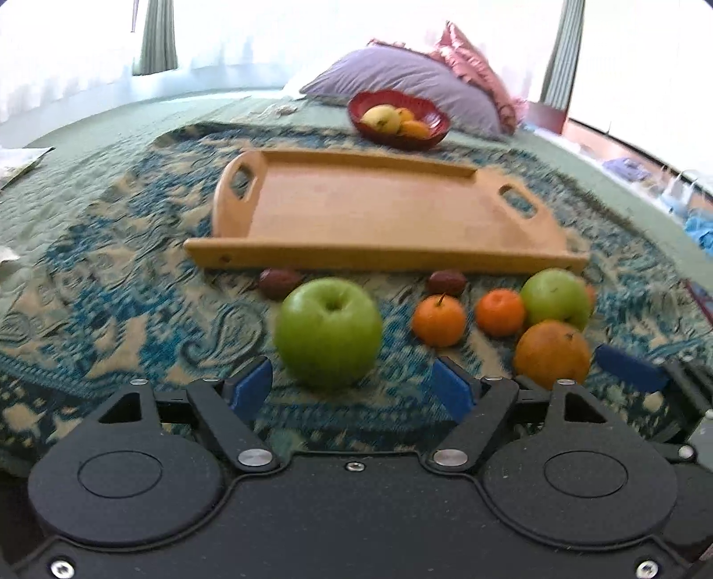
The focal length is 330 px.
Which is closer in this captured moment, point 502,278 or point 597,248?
point 502,278

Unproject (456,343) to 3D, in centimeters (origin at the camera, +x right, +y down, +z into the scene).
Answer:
(6.8, 4.2, 21.0)

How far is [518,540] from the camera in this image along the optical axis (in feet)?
0.116

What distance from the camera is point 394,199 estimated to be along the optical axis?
373 mm

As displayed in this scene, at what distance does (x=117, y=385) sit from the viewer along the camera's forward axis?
0.487 ft

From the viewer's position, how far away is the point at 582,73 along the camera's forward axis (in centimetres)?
120.9

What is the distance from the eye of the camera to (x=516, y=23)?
124.8 centimetres

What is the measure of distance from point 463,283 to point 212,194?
0.272 metres

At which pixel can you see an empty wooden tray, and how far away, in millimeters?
(383, 214), 337 millimeters

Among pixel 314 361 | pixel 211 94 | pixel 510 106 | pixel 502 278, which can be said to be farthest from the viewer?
pixel 211 94

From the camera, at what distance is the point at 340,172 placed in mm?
423

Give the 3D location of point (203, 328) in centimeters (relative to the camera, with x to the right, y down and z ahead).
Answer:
(-9.6, 3.1, 19.5)

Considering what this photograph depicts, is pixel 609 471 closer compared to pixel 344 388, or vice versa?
pixel 609 471

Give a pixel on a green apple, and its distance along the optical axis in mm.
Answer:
[329,331], 153 mm

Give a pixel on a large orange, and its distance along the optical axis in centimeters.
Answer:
(551, 354), 16.5 centimeters

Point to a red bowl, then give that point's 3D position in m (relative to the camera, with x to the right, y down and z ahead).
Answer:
(399, 117), at (0.089, -0.323, 0.601)

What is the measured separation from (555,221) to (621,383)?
20.6cm

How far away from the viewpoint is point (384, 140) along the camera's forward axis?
59.1cm

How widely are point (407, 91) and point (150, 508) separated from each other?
1105 mm

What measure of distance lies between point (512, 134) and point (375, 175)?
3.096 feet

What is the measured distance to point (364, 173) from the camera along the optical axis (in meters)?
0.429

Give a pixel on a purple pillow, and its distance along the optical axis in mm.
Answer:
[401, 78], 928 mm
